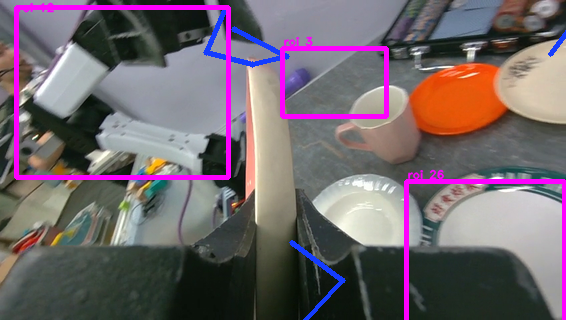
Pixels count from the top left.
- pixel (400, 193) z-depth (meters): 0.40
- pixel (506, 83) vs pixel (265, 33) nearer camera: pixel (506, 83)
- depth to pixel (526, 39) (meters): 0.43
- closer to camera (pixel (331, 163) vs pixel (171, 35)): pixel (171, 35)
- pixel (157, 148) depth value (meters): 0.54
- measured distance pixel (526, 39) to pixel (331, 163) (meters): 0.36
